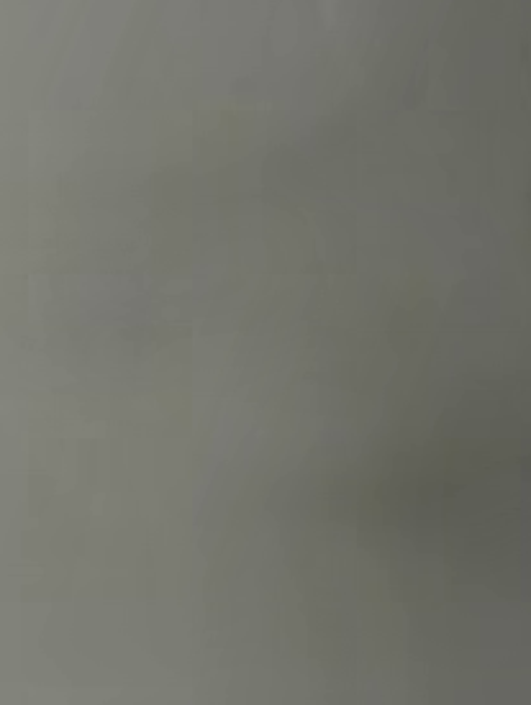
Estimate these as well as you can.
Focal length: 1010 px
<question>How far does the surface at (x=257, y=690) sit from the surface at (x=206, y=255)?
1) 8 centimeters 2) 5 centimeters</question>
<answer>1)</answer>
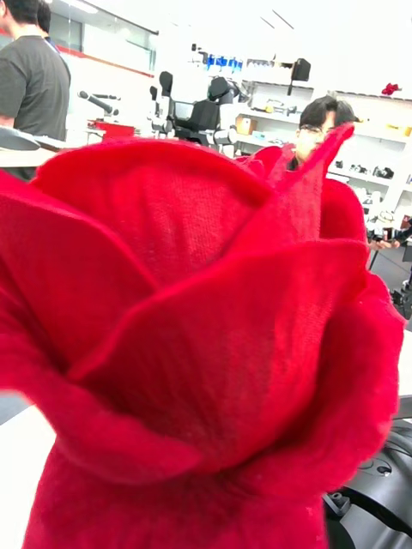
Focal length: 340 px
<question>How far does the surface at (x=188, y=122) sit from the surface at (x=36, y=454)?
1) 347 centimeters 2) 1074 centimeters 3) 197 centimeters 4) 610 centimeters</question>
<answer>3)</answer>
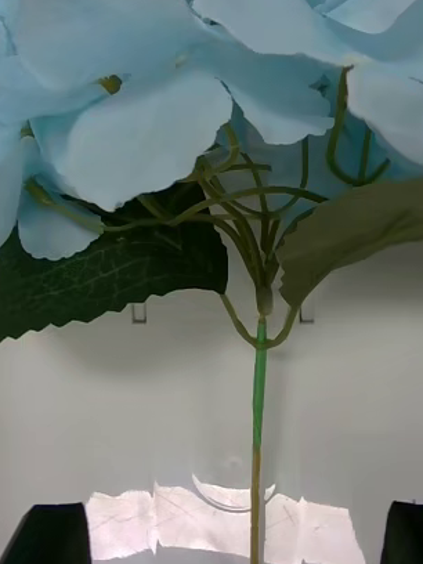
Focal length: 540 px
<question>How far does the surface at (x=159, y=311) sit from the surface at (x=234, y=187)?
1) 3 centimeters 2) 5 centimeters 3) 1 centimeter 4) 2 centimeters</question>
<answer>2)</answer>
